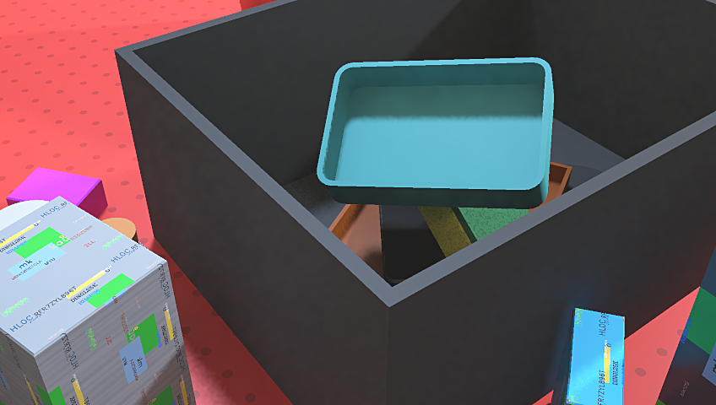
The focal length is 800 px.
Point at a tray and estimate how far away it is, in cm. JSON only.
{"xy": [440, 133], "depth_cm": 54.1}
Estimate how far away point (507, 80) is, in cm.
53.9
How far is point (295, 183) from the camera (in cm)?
70.0
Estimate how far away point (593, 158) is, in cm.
73.0
